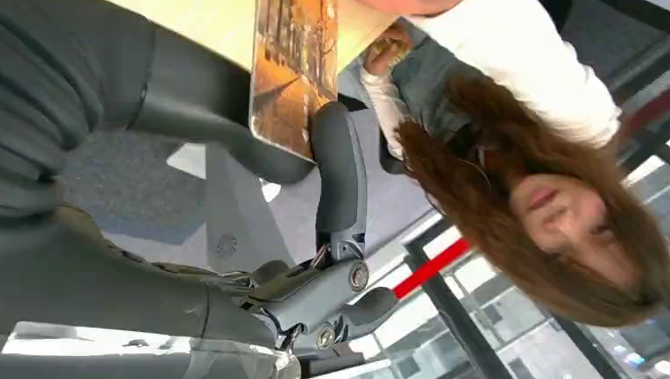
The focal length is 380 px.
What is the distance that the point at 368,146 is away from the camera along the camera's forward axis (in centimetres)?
252.3

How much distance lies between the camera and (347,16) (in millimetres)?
563

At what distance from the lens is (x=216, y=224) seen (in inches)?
56.48

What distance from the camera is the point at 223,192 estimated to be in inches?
58.08

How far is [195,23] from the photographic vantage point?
0.454 m

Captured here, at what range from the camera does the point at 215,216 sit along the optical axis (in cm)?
145.0

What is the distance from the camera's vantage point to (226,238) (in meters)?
1.383

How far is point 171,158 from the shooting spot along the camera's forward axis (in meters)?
1.661

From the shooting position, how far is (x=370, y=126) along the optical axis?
92.60 inches
